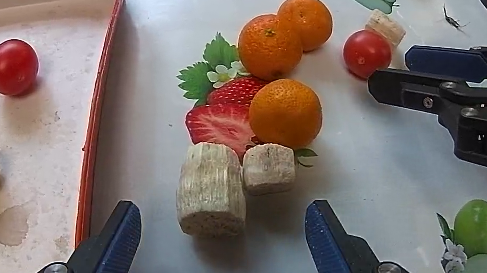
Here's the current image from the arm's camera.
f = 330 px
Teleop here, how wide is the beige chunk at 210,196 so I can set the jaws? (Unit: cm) 2.6
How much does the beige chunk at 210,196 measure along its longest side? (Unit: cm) 3.9
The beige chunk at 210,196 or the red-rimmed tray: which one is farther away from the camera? red-rimmed tray
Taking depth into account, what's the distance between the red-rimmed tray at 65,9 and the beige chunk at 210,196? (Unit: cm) 17.2
